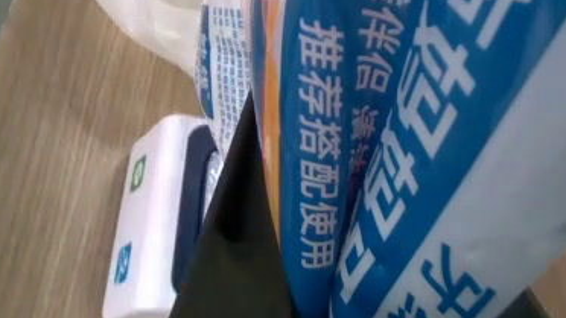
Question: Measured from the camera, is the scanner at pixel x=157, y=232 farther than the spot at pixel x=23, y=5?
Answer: No.

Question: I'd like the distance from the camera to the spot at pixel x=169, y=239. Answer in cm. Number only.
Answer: 22.1

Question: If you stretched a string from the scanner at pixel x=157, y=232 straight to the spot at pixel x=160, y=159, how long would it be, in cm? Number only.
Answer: 3.8

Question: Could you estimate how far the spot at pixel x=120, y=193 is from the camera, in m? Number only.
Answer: 0.266

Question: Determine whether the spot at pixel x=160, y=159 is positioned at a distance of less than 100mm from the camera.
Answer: No.

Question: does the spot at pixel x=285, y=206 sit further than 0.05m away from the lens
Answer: Yes.

